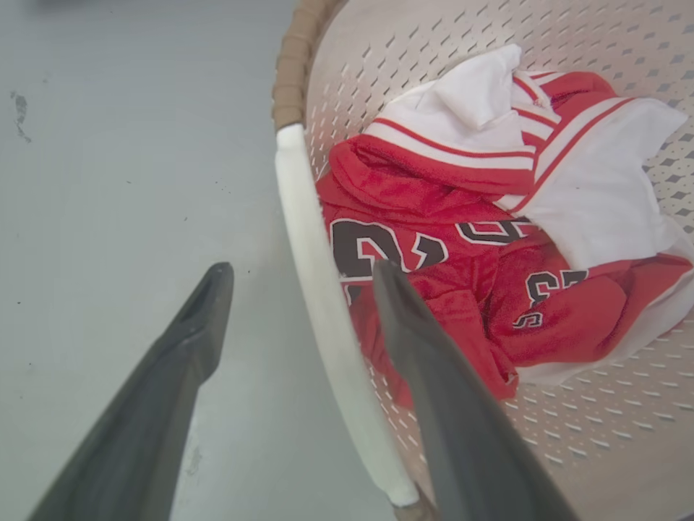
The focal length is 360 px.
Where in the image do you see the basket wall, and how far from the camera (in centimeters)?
(574,43), 23.4 centimeters

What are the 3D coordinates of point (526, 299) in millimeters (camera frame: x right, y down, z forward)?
(118, 25, 244)

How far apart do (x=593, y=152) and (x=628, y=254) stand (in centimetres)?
7.1

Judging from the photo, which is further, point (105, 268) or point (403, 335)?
point (105, 268)

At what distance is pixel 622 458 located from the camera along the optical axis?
0.178m

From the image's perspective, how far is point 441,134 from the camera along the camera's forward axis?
236 millimetres

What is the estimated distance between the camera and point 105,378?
25.6cm

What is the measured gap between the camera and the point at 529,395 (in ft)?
0.784

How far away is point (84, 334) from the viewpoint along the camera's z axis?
0.260 m

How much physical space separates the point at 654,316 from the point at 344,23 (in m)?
0.277

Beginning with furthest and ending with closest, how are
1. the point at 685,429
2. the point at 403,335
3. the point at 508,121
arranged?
the point at 508,121 > the point at 685,429 > the point at 403,335

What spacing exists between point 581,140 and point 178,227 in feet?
0.977

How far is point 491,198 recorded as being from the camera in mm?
245

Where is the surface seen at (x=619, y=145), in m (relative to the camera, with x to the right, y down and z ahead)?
(0.187, -0.079, 0.252)

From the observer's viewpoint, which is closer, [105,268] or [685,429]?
[685,429]

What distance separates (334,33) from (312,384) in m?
0.226

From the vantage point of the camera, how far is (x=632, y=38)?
0.760 ft

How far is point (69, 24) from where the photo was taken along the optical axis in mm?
262
